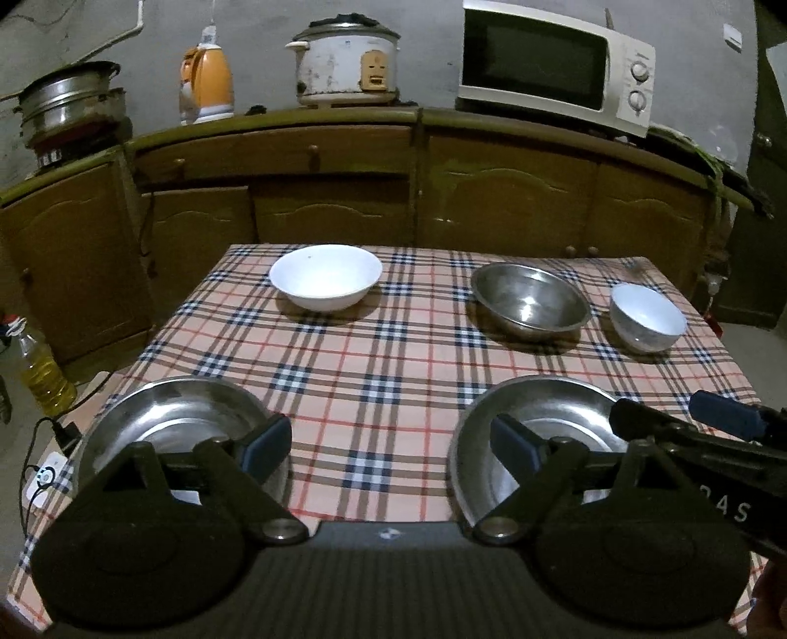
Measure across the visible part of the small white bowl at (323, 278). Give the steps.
True span: about 14.4 cm
Edge pixels: (269, 278), (379, 278)
Apparent span = 379 - 269 = 110 px
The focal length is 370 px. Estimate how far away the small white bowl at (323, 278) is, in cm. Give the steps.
Distance from the camera = focal length * true span / apparent span = 370 * 14.4 / 110 = 48.4 cm
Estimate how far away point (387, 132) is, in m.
0.641
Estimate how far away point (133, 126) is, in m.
1.071
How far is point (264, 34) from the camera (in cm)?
87.4
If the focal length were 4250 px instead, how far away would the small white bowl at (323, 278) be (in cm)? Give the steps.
Distance from the camera = focal length * true span / apparent span = 4250 * 14.4 / 110 = 556.4 cm
